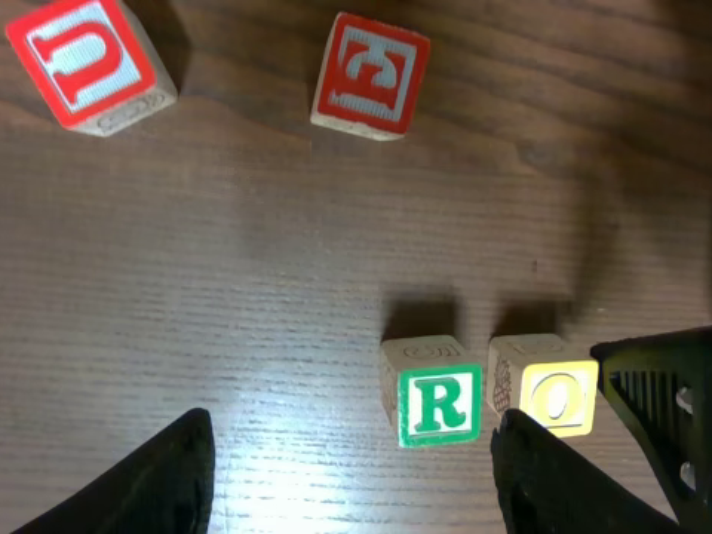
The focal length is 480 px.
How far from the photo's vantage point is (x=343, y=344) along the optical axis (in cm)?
19.1

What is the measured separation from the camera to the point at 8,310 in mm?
168

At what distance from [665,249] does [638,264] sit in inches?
0.53

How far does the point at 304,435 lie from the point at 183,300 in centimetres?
7.3

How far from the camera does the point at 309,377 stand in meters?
0.19

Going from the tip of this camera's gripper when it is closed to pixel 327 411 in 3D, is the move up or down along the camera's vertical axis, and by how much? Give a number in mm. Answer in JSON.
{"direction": "down", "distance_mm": 25}

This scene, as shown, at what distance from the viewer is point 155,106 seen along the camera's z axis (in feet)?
0.51

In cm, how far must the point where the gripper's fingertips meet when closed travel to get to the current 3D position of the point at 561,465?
4.1

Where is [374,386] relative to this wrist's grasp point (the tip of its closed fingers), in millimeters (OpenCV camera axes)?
(9, 15, 102)

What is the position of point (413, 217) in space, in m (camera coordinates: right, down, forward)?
(0.022, -0.019, 0.185)

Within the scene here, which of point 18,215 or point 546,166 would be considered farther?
point 546,166

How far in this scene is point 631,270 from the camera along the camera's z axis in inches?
8.06

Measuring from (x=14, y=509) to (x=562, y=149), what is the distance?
0.838ft

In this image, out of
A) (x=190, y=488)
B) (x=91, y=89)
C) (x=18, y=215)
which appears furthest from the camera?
(x=18, y=215)

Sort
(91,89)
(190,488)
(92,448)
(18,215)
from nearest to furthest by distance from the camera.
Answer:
(190,488), (91,89), (18,215), (92,448)

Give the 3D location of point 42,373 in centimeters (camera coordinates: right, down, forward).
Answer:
(-11.5, 3.9, 17.4)

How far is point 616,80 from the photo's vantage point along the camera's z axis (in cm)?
18.7

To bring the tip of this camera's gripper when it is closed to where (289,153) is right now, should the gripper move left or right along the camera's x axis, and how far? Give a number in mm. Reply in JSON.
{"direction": "left", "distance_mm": 22}

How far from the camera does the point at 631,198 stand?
0.20 m

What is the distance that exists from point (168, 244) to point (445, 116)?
0.367ft

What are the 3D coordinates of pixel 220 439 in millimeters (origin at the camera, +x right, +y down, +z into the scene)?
(-54, 69, 191)

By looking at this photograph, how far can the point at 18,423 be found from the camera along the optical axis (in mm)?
177

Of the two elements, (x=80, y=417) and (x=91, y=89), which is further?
(x=80, y=417)

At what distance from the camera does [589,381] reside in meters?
0.17

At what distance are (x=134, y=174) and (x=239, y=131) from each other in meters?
0.04

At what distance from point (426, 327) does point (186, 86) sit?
126 mm
